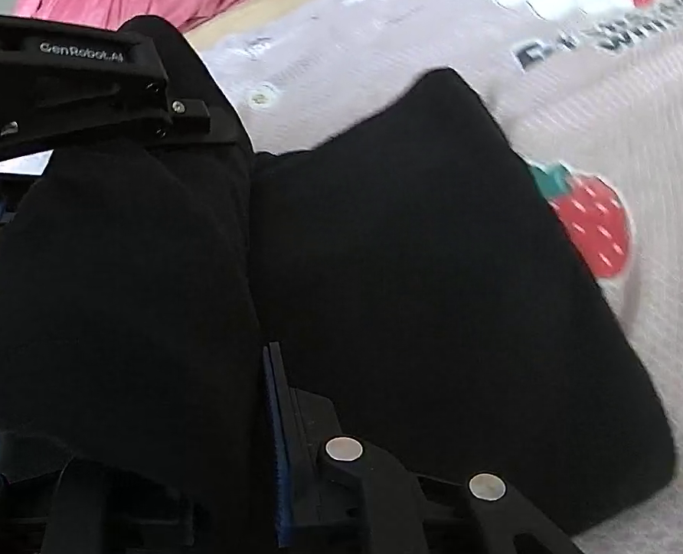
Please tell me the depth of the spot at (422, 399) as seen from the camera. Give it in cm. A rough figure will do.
14 cm

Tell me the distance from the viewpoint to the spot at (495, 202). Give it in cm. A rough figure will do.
17 cm

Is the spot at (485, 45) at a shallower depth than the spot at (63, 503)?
No

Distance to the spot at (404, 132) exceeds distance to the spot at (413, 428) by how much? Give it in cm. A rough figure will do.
8 cm

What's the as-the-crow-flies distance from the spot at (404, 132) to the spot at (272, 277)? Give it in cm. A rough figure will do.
9 cm

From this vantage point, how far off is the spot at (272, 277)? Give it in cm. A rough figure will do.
19 cm

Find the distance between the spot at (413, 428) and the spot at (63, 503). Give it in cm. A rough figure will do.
10 cm

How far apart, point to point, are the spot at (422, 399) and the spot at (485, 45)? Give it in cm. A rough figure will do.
26 cm

